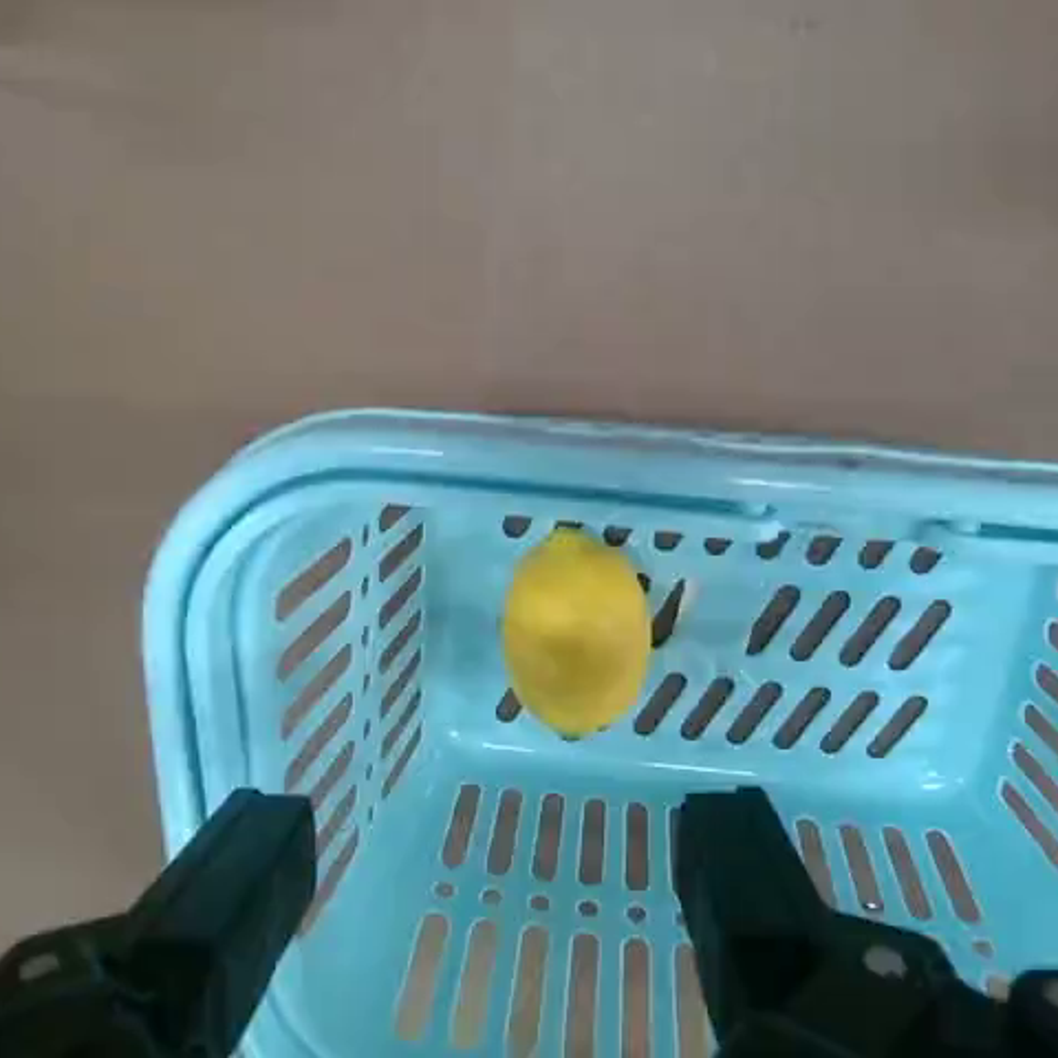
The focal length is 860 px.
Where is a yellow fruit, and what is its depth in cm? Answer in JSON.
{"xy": [576, 633], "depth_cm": 32.3}
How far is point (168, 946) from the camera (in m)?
0.095
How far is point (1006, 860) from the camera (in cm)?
35.4
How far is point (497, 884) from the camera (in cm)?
34.2
